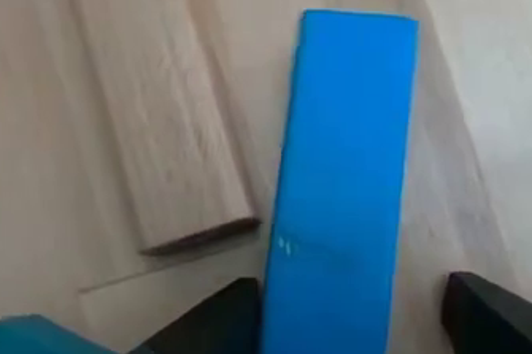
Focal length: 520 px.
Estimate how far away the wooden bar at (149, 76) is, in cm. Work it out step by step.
Actual size ≈ 2.3 cm
Edge pixels: (102, 90), (206, 61)
Size in the image = √((206 − 102)² + (90 − 61)²) = 108 px
Depth = focal length × actual size ÷ size in the image = 520 × 2.3 ÷ 108 = 11.1 cm
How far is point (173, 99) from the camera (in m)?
0.11
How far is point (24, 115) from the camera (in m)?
0.11
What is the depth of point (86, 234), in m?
0.10
